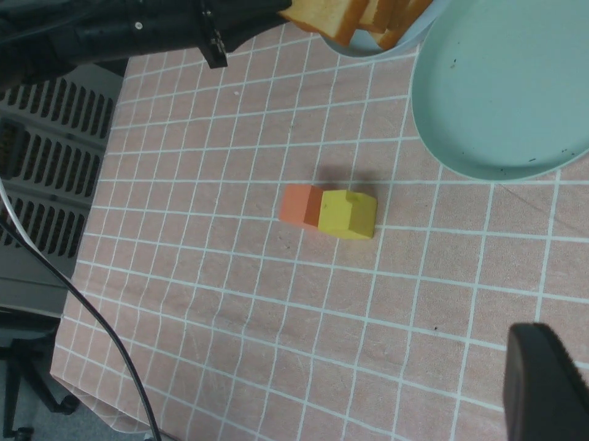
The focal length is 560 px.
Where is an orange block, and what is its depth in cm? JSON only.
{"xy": [301, 204], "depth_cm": 49.1}
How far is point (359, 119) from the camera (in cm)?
52.0
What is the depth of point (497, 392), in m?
0.377
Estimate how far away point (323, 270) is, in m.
0.505
